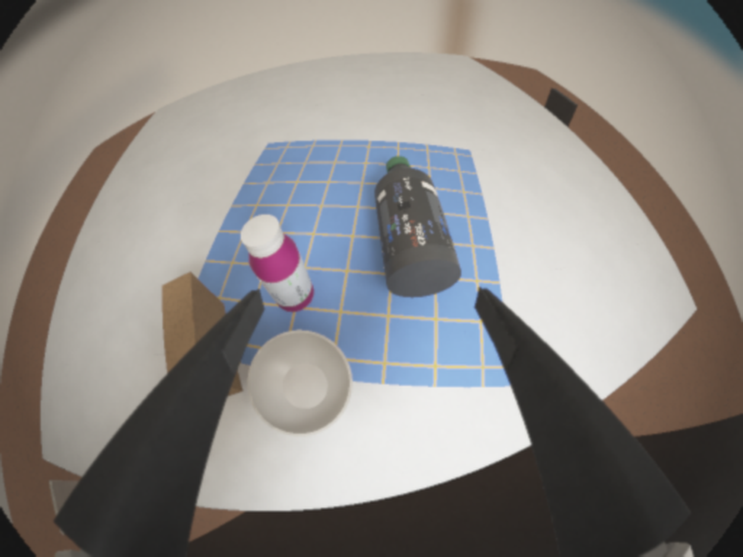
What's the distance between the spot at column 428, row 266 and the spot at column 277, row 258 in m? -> approximately 0.118 m
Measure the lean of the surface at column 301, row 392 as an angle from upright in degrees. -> approximately 90°
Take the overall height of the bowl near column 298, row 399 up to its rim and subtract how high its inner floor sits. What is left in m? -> approximately 0.024 m
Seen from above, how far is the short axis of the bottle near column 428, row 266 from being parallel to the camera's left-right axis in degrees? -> approximately 4°
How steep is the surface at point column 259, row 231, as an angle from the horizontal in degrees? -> approximately 0°
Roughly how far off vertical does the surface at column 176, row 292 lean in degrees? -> approximately 90°
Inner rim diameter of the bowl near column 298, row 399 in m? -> approximately 0.084 m
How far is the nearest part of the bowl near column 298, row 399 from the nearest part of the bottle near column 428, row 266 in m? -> approximately 0.068 m
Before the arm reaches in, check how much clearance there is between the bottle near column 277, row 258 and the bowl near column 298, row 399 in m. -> approximately 0.030 m
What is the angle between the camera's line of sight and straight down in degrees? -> approximately 29°
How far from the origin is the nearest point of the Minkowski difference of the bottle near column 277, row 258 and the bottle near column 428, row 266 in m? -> approximately 0.070 m
